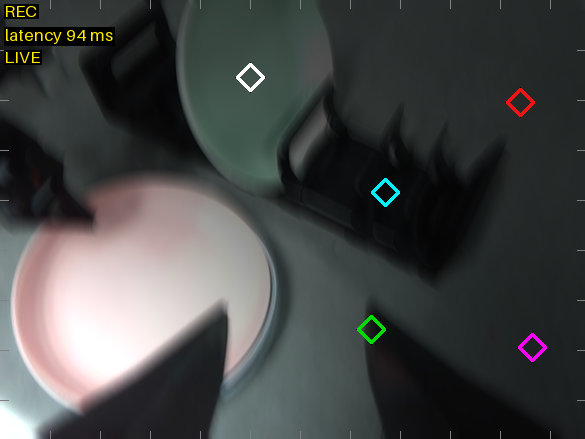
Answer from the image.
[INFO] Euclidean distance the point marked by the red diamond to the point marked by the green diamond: 520 millimetres
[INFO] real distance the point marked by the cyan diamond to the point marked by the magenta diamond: 189 millimetres
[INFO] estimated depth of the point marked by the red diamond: 528 millimetres
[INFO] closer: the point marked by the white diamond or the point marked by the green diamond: The point marked by the green diamond
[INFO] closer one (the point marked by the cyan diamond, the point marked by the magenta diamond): The point marked by the magenta diamond
